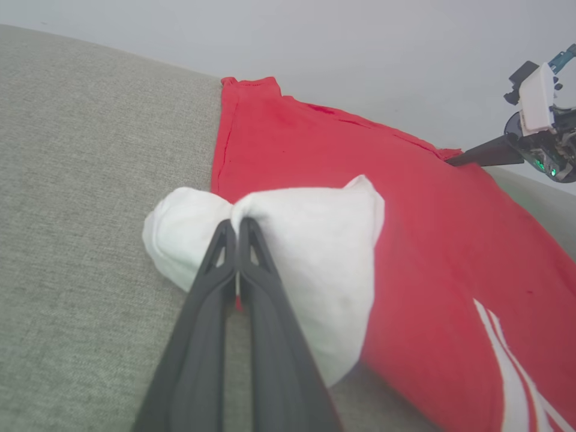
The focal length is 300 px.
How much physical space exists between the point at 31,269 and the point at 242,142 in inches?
6.86

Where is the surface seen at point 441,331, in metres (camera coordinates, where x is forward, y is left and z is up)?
(0.189, -0.091, -0.069)

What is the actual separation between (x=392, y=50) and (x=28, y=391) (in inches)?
24.44

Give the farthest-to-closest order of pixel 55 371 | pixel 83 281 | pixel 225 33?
pixel 225 33, pixel 83 281, pixel 55 371

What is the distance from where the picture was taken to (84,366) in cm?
10.8

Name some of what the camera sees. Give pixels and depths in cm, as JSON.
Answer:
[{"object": "pale wall", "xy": [286, 36], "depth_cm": 49.5}]

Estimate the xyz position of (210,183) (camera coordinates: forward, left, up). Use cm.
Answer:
(19.9, 5.4, 2.3)

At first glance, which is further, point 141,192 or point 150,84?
point 150,84

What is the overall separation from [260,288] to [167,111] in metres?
0.227

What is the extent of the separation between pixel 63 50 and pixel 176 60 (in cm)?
26.5

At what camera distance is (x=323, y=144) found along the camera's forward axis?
29.7 centimetres

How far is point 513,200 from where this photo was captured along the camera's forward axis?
36.7 centimetres

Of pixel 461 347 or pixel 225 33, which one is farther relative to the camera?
pixel 225 33

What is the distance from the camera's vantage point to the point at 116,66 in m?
0.281

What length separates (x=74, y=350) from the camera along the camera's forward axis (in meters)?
0.110

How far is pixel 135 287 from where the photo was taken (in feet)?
0.444

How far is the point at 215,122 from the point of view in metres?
0.257

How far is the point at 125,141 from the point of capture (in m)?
0.198
